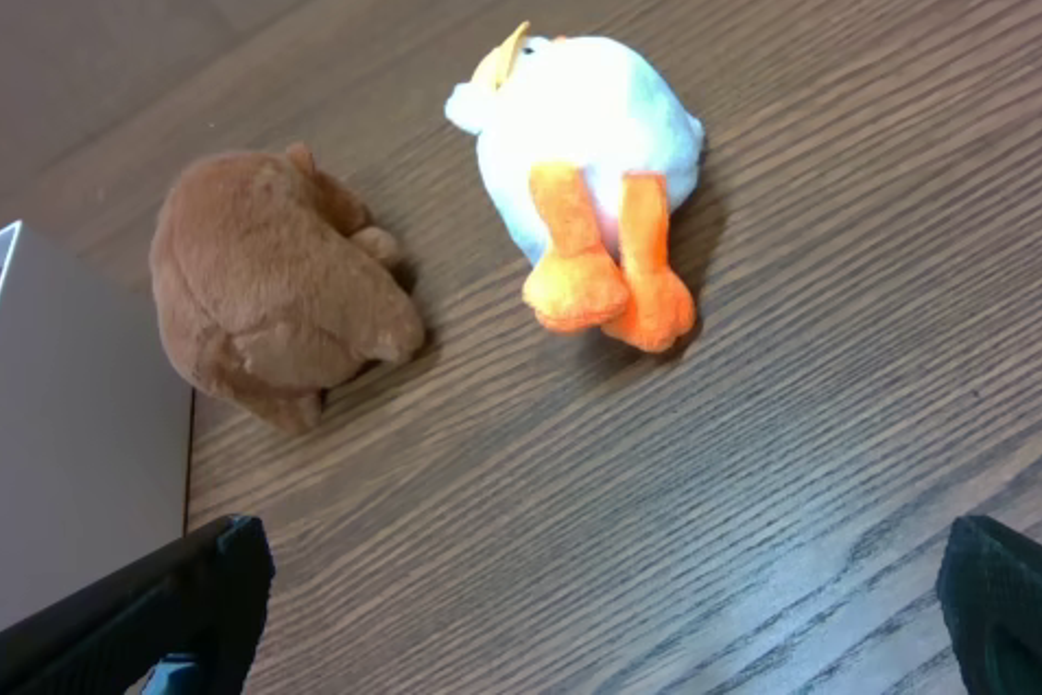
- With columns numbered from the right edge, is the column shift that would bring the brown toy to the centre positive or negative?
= negative
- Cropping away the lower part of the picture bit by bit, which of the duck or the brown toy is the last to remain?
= the duck
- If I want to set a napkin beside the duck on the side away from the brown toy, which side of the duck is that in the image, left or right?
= right
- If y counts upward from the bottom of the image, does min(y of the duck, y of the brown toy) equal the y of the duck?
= no
